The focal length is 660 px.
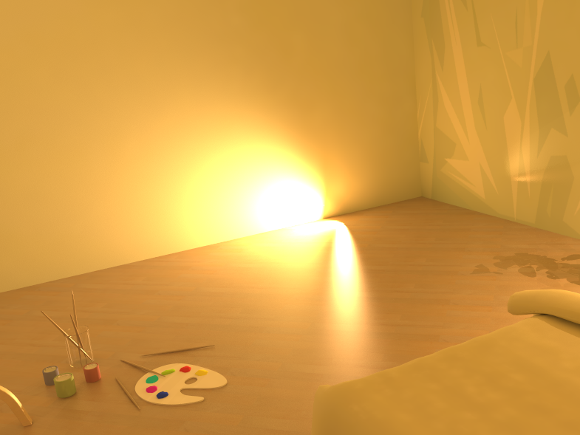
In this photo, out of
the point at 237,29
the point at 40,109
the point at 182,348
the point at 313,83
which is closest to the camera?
the point at 182,348

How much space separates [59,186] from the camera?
3.96m

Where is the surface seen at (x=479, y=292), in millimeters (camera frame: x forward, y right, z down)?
(3164, 930, 366)

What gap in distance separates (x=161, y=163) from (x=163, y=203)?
0.26 meters

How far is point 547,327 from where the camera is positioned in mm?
1801

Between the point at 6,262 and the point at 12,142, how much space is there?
27.7 inches

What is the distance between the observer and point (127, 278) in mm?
3946

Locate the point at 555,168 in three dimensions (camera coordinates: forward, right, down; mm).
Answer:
(3803, 1572, -289)

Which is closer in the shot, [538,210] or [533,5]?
[533,5]

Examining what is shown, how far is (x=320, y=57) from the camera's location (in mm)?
4516

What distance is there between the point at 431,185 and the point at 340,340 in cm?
243

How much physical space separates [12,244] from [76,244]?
351 mm

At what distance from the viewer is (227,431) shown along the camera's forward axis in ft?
7.38

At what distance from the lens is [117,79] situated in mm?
3982

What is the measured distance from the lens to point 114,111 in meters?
4.01

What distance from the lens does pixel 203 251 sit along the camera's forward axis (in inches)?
170

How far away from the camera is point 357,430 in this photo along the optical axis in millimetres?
1474

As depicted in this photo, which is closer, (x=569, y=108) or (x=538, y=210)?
(x=569, y=108)

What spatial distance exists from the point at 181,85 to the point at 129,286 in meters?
1.29

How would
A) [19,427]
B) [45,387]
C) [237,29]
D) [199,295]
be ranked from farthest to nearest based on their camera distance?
[237,29], [199,295], [45,387], [19,427]

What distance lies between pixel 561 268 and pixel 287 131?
80.3 inches

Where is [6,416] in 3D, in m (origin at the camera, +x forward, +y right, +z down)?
(2.52, -1.07, 0.75)

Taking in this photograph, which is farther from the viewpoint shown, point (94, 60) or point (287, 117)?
point (287, 117)
